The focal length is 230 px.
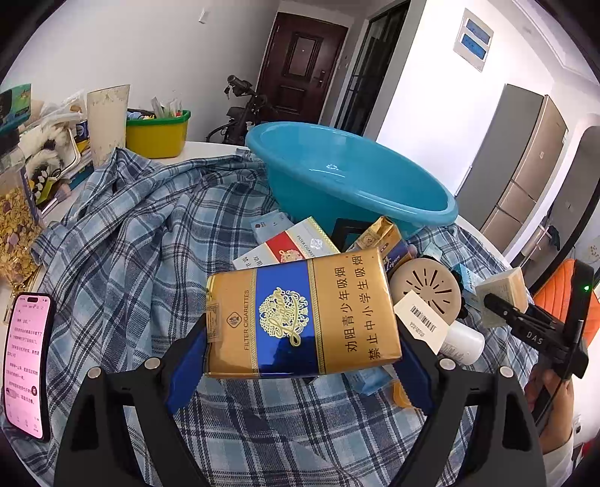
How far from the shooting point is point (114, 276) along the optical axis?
16.2cm

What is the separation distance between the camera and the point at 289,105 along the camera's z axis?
3492 mm

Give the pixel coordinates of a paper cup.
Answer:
[107, 119]

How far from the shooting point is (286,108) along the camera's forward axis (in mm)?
3524

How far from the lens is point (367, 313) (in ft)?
0.296

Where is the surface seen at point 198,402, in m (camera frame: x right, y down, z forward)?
(-0.073, 0.108, 0.129)

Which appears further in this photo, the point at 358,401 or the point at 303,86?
the point at 303,86

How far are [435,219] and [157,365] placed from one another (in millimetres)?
271

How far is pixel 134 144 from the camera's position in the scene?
0.337 meters

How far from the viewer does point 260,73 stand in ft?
9.991

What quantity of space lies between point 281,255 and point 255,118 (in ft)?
10.018

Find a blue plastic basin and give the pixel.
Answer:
(349,179)

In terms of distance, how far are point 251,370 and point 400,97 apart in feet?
5.715

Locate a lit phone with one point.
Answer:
[24,360]

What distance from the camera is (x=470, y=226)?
0.575m

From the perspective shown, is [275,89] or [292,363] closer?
[292,363]

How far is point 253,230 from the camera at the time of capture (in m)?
0.259

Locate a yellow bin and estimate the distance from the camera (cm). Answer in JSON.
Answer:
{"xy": [156, 134], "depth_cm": 33.8}

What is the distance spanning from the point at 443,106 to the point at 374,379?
1.870m

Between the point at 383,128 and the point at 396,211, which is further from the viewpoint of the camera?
the point at 383,128

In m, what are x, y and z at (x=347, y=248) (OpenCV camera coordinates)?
(0.048, -0.005, 0.229)
